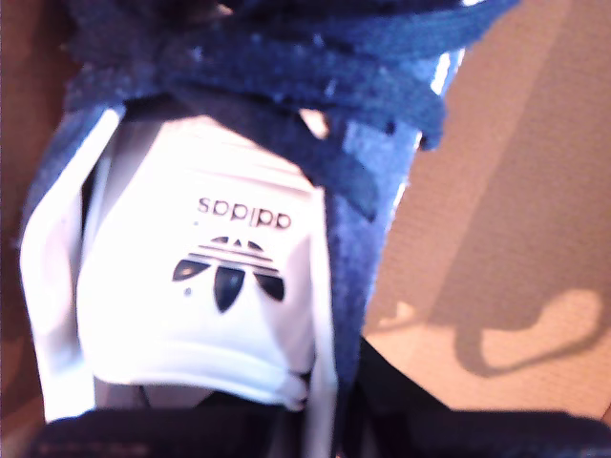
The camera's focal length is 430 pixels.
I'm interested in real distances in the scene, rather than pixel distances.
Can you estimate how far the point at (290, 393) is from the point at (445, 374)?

Roughly 11.3 cm in a straight line.

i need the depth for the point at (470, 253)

Depth: 15.9 cm.

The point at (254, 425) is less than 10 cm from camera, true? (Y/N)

Y

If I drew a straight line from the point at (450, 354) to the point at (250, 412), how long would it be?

Roughly 12.9 cm.

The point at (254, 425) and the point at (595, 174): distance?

It's about 14.3 cm.

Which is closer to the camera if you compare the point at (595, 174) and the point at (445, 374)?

Looks like the point at (595, 174).

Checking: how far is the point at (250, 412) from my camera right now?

The camera is 6.0 cm from the point at (250, 412).

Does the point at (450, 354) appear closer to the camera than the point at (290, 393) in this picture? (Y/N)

N

